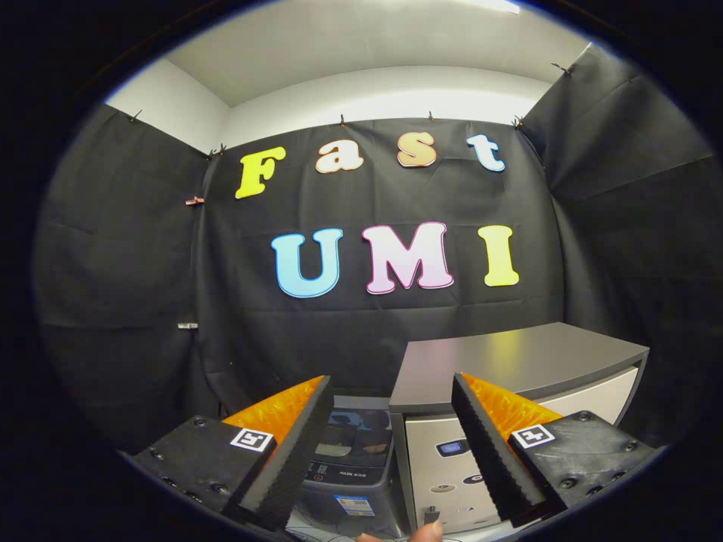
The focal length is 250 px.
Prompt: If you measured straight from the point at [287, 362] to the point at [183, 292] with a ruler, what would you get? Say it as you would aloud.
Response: Six hundred seventy millimetres.

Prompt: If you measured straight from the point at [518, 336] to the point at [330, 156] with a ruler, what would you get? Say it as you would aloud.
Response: One thousand one hundred seventy-two millimetres.

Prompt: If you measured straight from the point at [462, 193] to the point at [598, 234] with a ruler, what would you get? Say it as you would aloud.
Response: Six hundred thirty millimetres.

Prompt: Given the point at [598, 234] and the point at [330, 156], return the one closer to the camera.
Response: The point at [598, 234].

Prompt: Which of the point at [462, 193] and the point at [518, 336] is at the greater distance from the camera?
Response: The point at [462, 193].

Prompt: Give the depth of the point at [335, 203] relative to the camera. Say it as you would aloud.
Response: One thousand fifty-three millimetres.

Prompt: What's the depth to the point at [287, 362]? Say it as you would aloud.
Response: Nine hundred sixty-eight millimetres.

